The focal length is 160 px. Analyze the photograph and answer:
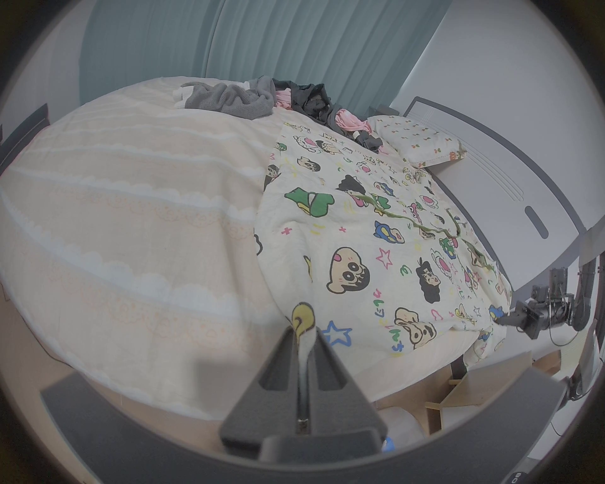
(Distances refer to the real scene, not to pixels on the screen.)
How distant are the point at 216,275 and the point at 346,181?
197mm

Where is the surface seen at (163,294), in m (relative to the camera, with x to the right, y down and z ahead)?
(-0.084, 0.032, 0.078)

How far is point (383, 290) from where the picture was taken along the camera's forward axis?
12.7 cm

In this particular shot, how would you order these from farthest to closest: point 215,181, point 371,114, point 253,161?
point 371,114 > point 253,161 > point 215,181

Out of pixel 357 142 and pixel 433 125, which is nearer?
pixel 357 142

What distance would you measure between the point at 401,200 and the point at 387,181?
77 millimetres

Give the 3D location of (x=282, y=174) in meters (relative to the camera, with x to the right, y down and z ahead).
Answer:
(-0.021, -0.074, 0.170)

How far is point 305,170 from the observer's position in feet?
0.631

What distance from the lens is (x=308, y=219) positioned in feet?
0.440

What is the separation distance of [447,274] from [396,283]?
0.416 feet

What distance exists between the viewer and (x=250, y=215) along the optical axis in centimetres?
13.5

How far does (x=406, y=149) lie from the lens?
0.663 meters

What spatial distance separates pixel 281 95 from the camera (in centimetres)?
44.9

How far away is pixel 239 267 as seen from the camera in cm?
10.6

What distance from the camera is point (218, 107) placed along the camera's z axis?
256 mm

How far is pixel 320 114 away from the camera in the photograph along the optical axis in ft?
1.476

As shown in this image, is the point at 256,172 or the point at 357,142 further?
the point at 357,142

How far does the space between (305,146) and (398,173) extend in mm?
287

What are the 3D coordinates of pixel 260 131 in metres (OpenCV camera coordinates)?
(-0.075, -0.202, 0.258)

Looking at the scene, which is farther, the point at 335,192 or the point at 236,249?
the point at 335,192

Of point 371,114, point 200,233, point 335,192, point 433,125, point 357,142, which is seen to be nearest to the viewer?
point 200,233

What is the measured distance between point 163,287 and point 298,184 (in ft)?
0.465

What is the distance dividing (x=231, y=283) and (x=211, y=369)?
5.3 centimetres
